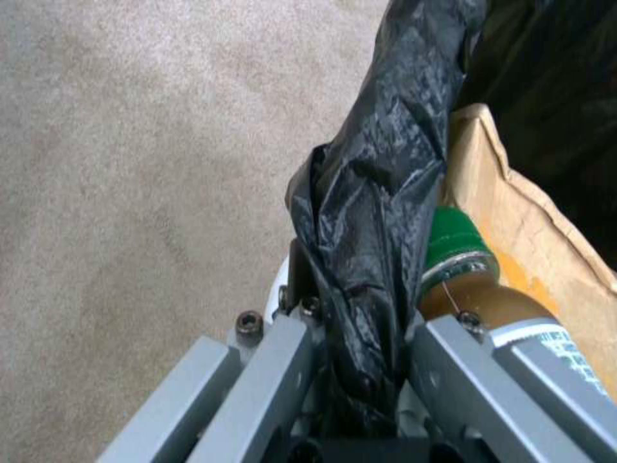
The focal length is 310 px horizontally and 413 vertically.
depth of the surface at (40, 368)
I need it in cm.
36.3 cm
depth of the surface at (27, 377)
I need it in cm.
35.6 cm
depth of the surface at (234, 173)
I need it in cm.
54.3 cm
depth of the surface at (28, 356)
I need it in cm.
36.2 cm
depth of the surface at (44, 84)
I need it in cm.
46.5 cm
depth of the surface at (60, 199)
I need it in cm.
42.5 cm
